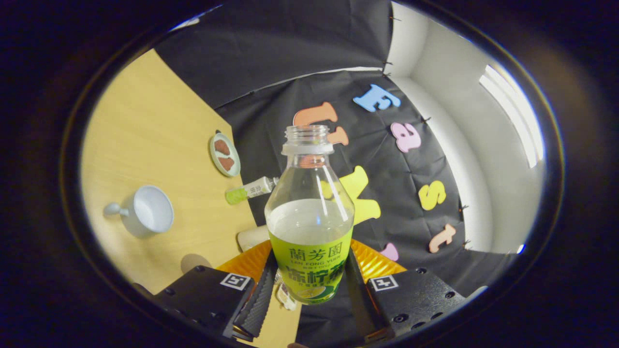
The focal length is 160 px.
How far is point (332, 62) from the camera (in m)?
0.758
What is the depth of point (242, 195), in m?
0.526
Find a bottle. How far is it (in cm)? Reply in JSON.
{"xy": [310, 208], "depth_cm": 9.0}
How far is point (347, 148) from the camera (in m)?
0.802
